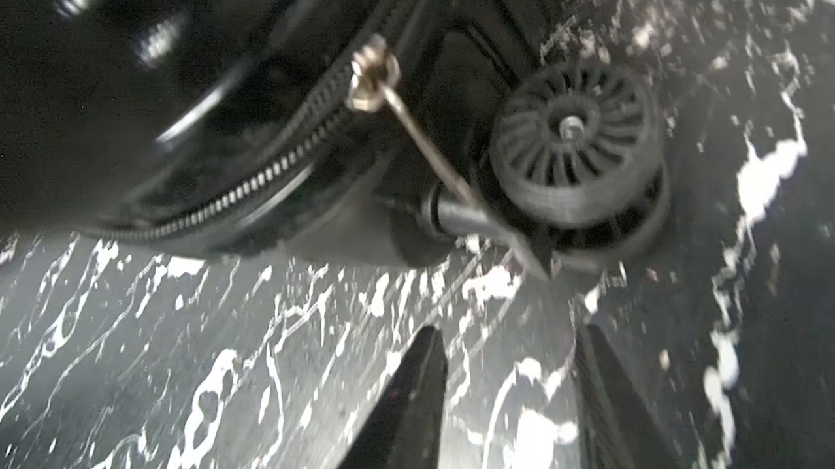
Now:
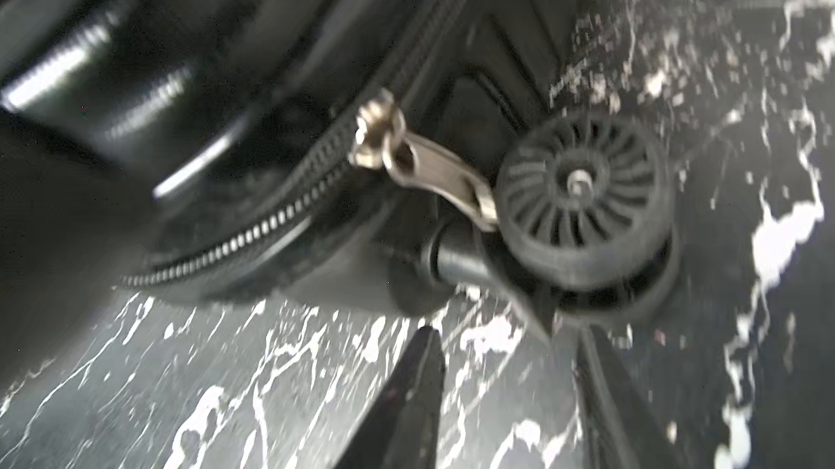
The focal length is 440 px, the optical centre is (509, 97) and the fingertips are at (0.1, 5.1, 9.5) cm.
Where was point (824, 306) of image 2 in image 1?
[805, 234]
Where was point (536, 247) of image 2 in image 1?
[531, 189]
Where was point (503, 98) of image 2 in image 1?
[493, 51]
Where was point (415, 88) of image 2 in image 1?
[406, 35]
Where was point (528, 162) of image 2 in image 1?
[521, 112]
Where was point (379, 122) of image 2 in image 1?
[373, 66]
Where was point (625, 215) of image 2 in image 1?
[616, 153]
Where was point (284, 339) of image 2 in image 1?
[292, 301]
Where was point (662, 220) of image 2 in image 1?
[651, 156]
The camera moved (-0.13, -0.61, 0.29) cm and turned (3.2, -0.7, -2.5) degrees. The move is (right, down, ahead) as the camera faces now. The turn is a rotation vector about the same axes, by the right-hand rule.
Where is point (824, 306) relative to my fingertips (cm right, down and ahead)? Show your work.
Match in image 1: (805, 234)
Lens distortion: small, but non-square pixels can throw off triangulation
Depth by eye ≈ 12.5 cm
Right of the camera ≈ 9.0 cm
Down from the camera ≈ 5.5 cm
Offset = (right, down, depth) − fingertips = (9.0, 5.5, 12.5) − (0.1, 5.1, 9.5) = (8.9, 0.4, 3.0) cm
Between the fingers? no
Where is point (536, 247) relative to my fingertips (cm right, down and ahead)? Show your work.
Match in image 1: (531, 189)
Lens distortion: small, but non-square pixels can throw off triangulation
Depth by eye ≈ 11.7 cm
Right of the camera ≈ 0.7 cm
Down from the camera ≈ 3.7 cm
Offset = (right, down, depth) − fingertips = (0.7, 3.7, 11.7) − (0.1, 5.1, 9.5) = (0.6, -1.4, 2.2) cm
Between the fingers? no
